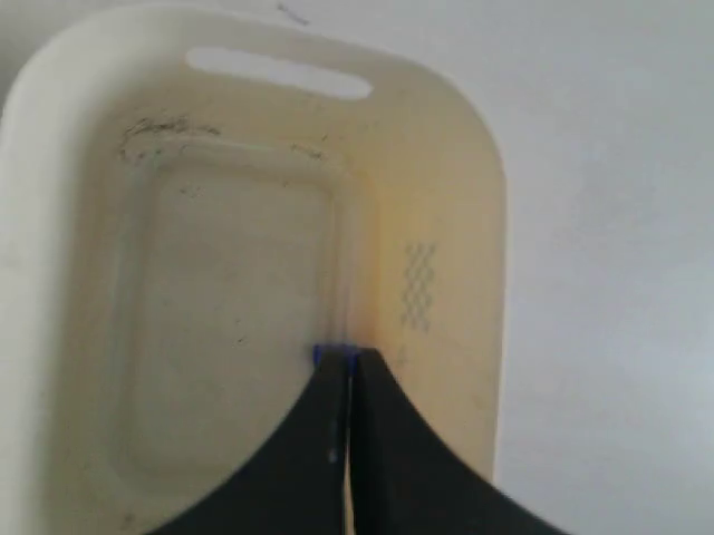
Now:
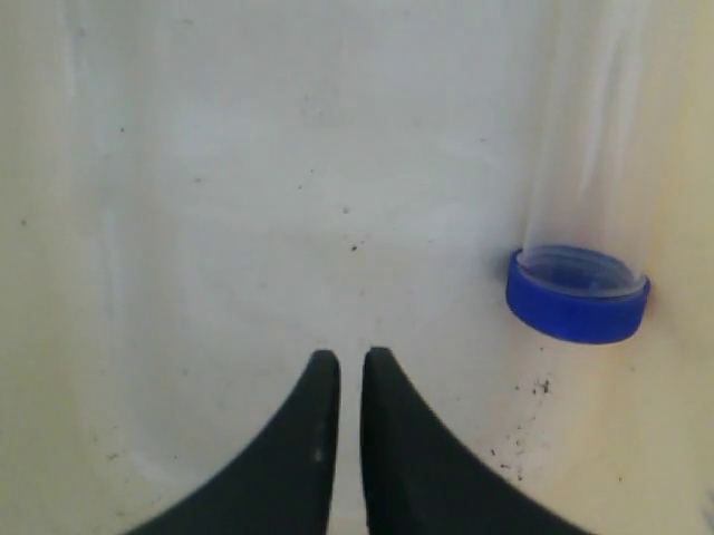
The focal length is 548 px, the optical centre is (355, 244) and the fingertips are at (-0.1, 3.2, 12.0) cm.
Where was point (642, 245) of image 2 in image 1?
[364, 334]
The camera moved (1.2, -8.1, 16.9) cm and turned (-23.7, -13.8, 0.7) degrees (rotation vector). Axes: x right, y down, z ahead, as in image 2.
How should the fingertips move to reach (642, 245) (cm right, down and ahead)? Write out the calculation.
Same point in image 1: (364, 334)
Lens distortion: small
With the camera's turn undone = (364, 334) rotated by (23.7, 13.8, -0.7) degrees = (502, 101)
Parallax in y = 101 - 245 = -144 px
Pixels from centre = 101 - 244 = -143 px
Depth = (focal length * move down - pixels from centre * move ahead) / parallax = (548 * (-8.1) - (-143) * 16.9) / (-144) = (-4438.8 - (-2416.7)) / (-144) = -2022.1 / (-144) = 14.0 cm
Right of the camera = (x - centre x) * depth / focal length = (642 - 355) * 14.0 / 548 = 7.3 cm
Down from the camera = (y - centre y) * depth / focal length = (245 - 244) * 14.0 / 548 = 0.0 cm
Offset = (right, down, depth) - fingertips = (7.3, 0.0, 14.0) - (-0.1, 3.2, 12.0) = (7.4, -3.2, 2.0) cm
Would closing now pinch that exact spot? no
